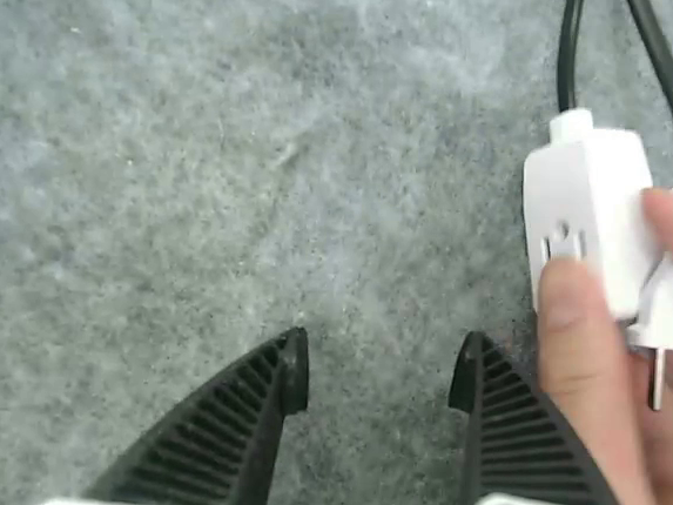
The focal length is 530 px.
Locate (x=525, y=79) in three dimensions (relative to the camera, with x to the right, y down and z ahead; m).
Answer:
(0.057, -0.052, 0.159)

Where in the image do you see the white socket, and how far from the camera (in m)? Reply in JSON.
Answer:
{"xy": [586, 220], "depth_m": 0.130}

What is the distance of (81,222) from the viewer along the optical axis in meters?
0.124

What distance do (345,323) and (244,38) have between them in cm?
7.8

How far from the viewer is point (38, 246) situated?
0.121 metres

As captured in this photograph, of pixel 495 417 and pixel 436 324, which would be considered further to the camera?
pixel 436 324

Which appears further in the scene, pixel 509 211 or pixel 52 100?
pixel 509 211

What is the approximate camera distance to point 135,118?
0.424 feet

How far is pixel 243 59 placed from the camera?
137 millimetres

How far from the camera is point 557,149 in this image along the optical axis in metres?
0.138

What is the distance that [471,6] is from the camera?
0.513 ft

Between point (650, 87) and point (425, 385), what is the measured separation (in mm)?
123

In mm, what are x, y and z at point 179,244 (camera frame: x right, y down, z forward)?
(-38, -2, 129)

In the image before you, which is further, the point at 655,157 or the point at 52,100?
the point at 655,157

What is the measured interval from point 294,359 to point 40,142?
7.6cm

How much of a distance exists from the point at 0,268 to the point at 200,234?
0.043m

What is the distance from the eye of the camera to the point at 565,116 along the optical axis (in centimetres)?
14.1

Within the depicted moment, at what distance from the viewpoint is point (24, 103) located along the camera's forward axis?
123 millimetres
